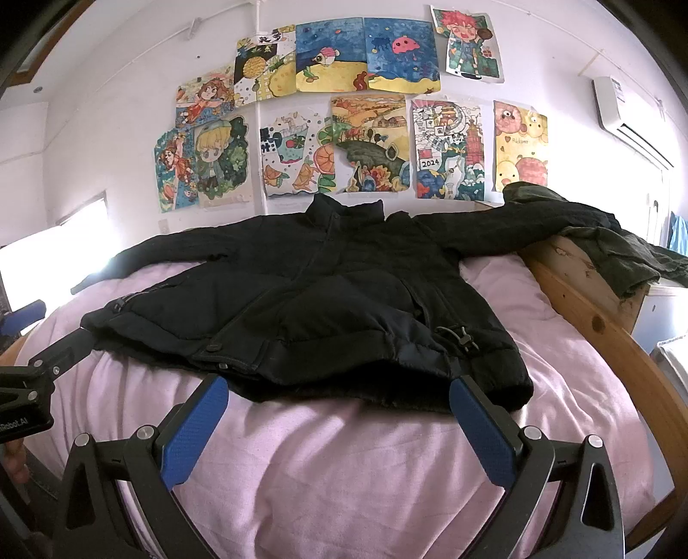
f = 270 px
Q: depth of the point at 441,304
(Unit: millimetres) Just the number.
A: 272
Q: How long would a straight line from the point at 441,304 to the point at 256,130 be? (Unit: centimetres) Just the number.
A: 89.7
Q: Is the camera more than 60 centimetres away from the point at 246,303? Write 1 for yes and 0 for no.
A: 0
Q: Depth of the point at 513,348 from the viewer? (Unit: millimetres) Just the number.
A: 165
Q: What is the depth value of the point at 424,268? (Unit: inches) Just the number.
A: 17.0
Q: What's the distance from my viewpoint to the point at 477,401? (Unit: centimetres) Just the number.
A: 8.5
